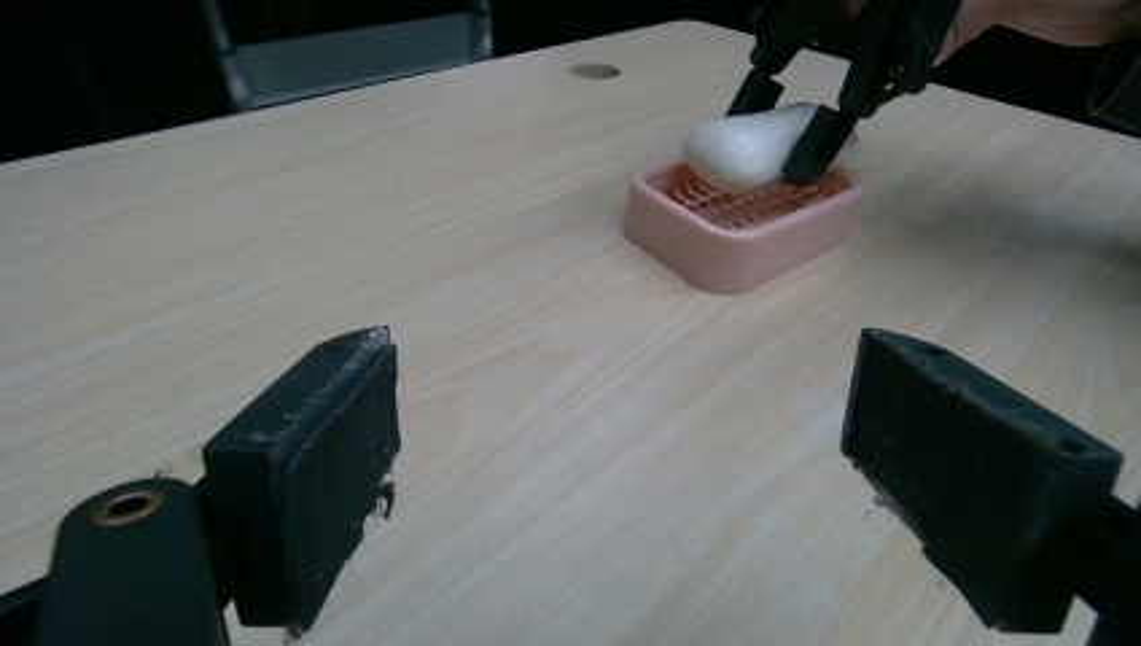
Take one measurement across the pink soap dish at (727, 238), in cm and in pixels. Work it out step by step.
True size: about 12.8 cm
Edge pixels: (625, 227), (848, 234)
Size in the image = sqrt((848 - 625)^2 + (234 - 227)^2) = 223 px
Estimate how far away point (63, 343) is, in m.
0.252
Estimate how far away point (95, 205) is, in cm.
33.6
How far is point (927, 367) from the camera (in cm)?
8.0
